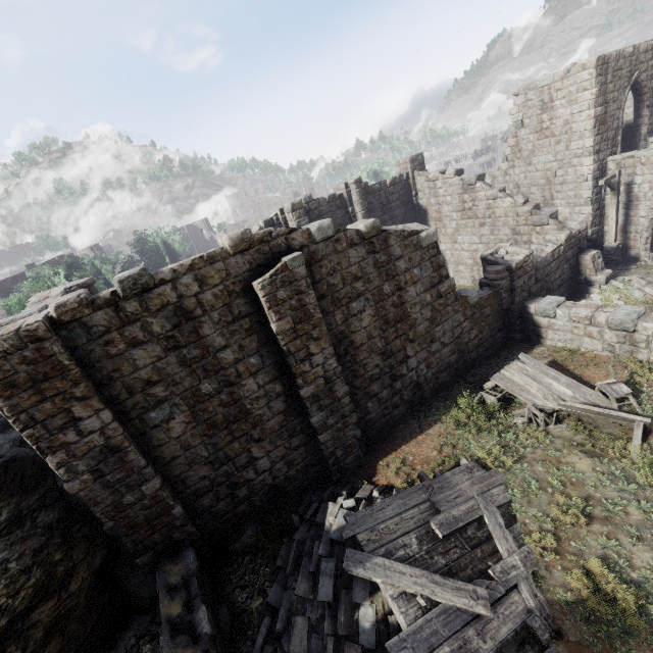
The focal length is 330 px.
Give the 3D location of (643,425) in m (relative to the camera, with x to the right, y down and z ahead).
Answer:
(7.90, 2.48, 8.14)

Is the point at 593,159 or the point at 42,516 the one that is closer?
the point at 42,516

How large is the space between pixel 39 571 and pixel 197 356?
5147mm

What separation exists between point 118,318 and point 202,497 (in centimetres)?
498

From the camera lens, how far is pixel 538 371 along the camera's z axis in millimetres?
10289

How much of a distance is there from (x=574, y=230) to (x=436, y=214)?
7.80 m

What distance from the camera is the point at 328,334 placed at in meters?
8.62

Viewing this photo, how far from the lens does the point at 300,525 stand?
850 centimetres

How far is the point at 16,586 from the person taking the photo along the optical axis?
6184 mm

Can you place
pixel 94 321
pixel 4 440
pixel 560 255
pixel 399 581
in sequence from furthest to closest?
pixel 560 255, pixel 4 440, pixel 94 321, pixel 399 581

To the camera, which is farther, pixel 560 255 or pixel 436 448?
pixel 560 255

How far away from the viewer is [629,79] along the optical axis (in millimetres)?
15922

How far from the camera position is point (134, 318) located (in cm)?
664

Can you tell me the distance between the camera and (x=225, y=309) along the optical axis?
7531mm

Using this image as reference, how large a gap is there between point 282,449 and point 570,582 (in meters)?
6.65

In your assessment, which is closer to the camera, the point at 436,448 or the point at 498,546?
the point at 498,546

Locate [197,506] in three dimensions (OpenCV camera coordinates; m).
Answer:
(-3.30, 4.60, 8.34)

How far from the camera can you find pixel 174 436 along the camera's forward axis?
300 inches

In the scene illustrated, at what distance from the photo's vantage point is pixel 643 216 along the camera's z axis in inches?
652

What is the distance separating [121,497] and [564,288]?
59.6 ft

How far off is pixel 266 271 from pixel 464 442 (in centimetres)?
752

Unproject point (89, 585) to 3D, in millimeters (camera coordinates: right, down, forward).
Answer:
(-5265, 5740, 7246)

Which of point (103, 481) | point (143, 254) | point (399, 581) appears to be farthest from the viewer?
point (143, 254)
